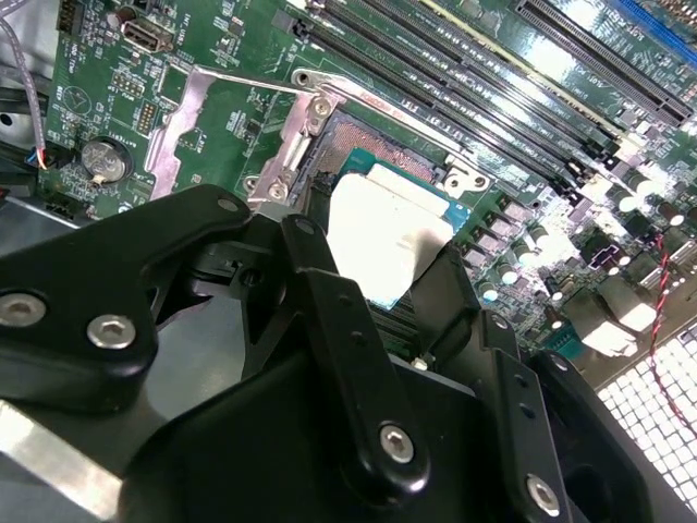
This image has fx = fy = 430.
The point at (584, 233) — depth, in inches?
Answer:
Roughly 9 inches from the viewpoint.
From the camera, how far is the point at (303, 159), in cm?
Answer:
20 centimeters.
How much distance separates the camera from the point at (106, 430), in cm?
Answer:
The depth is 6 centimeters.
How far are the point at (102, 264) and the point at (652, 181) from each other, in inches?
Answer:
Around 9 inches.
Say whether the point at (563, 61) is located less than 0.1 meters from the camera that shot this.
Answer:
Nope
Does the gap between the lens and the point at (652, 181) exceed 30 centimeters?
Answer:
Nope
